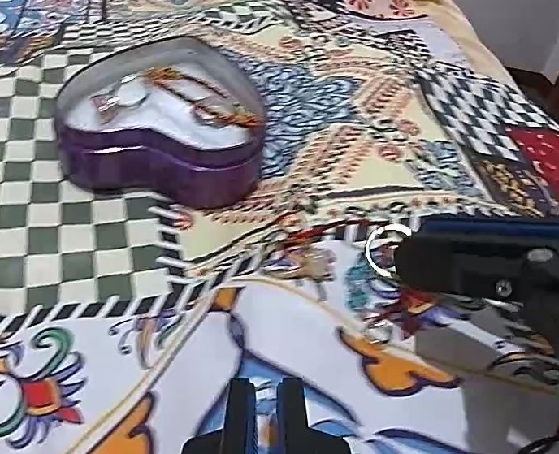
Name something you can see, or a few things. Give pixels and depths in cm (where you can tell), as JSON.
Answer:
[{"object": "purple heart-shaped tin", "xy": [162, 127], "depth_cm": 21.5}, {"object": "red thread", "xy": [321, 233]}, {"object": "silver ring", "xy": [386, 245]}]

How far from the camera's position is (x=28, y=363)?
15.1cm

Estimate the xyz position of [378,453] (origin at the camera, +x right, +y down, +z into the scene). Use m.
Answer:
(0.027, 0.061, 0.124)

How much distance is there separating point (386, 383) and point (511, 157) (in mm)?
241

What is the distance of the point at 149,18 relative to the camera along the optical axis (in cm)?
46.0

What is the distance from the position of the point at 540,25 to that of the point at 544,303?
2.30 meters

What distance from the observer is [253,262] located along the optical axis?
0.18 meters

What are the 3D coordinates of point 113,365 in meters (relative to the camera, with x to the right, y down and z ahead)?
(-0.056, 0.045, 0.156)

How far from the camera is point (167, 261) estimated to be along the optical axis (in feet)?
0.67

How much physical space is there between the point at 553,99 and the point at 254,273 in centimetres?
232.4

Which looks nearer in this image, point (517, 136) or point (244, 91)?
point (244, 91)

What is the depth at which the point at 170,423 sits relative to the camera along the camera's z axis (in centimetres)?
13.4

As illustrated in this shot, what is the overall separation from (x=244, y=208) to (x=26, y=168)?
0.359 feet

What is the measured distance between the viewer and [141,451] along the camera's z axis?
127mm

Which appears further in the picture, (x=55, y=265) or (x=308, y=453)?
(x=55, y=265)

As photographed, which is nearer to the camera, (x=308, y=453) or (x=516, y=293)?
(x=308, y=453)

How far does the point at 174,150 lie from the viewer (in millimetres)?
209

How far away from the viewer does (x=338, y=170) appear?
22.0 centimetres
